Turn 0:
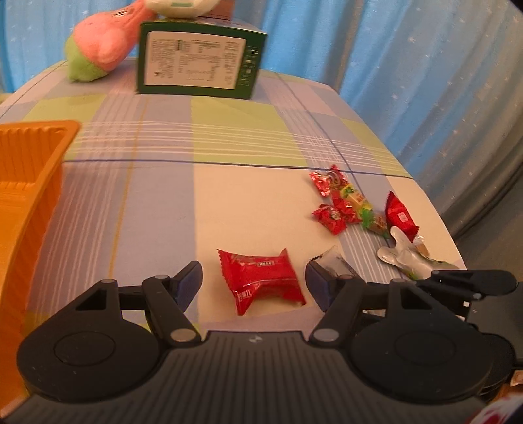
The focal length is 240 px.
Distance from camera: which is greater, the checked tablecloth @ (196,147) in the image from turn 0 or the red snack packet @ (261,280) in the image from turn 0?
checked tablecloth

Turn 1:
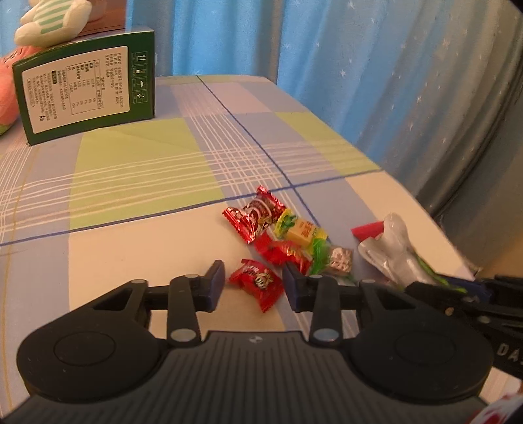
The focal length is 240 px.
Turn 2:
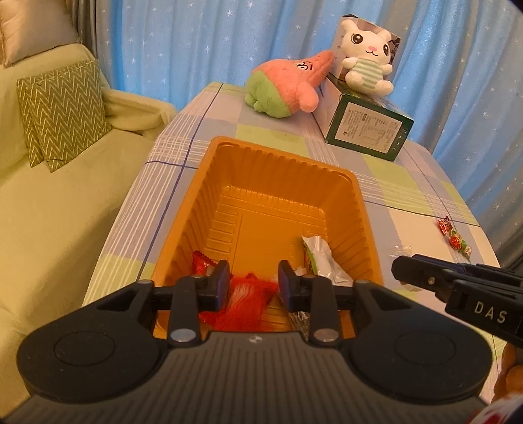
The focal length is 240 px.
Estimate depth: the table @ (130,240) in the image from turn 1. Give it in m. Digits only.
0.173

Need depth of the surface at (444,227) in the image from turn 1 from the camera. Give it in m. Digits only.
0.918

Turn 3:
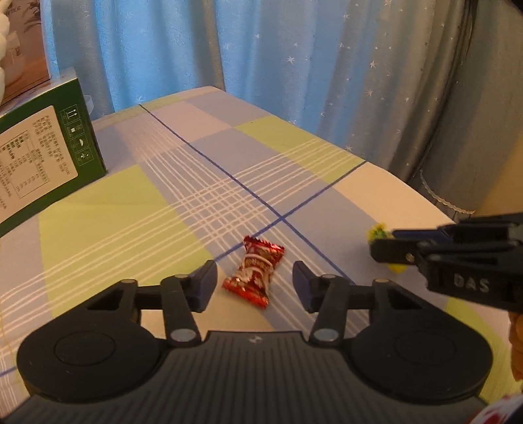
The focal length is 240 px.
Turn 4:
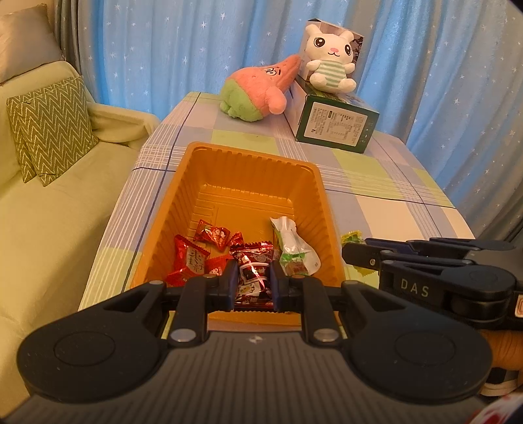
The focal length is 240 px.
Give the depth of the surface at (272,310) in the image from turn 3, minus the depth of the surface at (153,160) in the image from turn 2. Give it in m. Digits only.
-0.203

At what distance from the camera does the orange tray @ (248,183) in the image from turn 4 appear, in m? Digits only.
0.407

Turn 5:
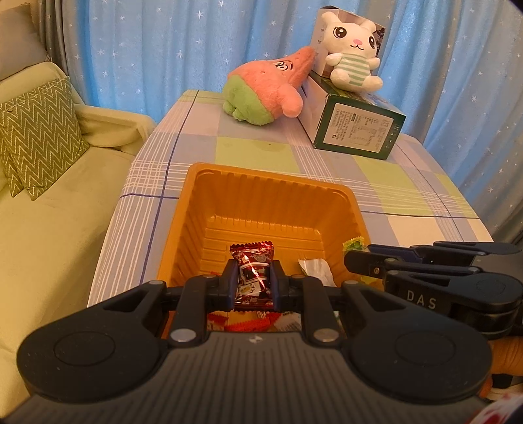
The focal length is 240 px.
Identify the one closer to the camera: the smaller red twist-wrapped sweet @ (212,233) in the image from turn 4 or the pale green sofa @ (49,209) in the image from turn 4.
smaller red twist-wrapped sweet

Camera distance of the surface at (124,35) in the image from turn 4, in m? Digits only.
0.807

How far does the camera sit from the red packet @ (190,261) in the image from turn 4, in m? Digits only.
0.257

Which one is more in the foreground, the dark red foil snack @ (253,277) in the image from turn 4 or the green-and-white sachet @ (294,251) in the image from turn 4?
dark red foil snack

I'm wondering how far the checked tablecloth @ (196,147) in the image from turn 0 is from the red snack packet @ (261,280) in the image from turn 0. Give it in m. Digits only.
0.188

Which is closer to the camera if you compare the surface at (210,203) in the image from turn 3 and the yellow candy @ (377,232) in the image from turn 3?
yellow candy @ (377,232) in the image from turn 3

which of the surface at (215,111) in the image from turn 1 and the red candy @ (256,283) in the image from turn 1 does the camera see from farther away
surface at (215,111) in the image from turn 1

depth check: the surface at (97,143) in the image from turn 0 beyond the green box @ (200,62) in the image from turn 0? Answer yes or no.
no

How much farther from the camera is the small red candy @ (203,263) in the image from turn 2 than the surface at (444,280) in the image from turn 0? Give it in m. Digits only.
0.078

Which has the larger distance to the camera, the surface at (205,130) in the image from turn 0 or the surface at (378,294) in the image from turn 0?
surface at (205,130) in the image from turn 0

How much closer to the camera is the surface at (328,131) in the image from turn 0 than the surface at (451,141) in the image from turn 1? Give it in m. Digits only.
0.285

